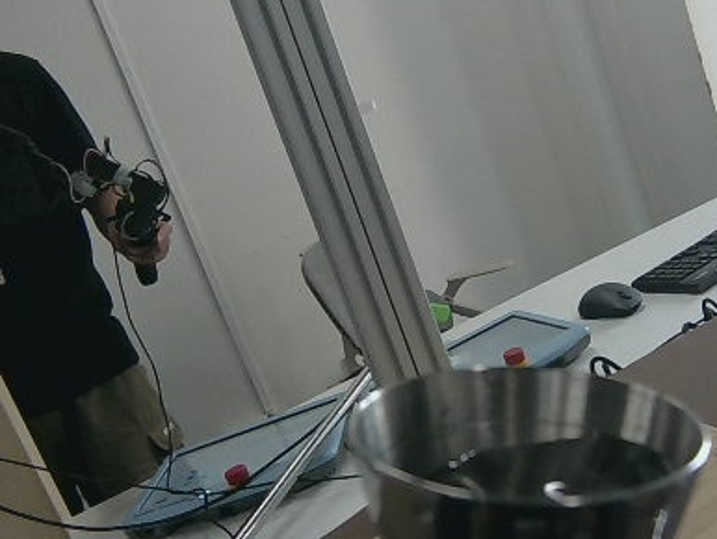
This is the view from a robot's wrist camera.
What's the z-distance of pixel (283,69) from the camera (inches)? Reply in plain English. The distance from the camera to pixel (283,69) is 26.0 inches.
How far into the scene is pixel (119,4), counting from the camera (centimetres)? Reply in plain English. The range from the camera to pixel (119,4) is 246.9 centimetres.
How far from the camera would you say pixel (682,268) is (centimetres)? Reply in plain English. From the lens, pixel (682,268) is about 128.1 centimetres away.
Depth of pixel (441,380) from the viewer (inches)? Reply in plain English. The camera sees pixel (441,380) at a depth of 10.2 inches.
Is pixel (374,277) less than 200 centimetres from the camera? Yes.
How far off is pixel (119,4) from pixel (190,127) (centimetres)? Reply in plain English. distance from pixel (190,127) to pixel (119,4) is roughly 37.9 centimetres
